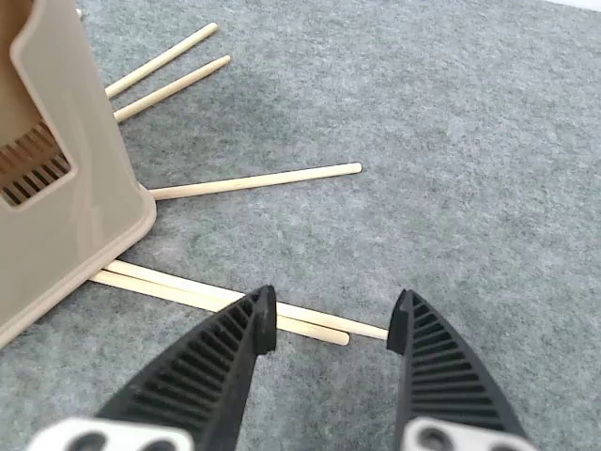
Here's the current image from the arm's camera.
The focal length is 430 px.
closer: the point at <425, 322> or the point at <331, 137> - the point at <425, 322>
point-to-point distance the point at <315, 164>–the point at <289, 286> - 7.5 centimetres
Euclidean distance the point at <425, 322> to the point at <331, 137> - 15.4 centimetres
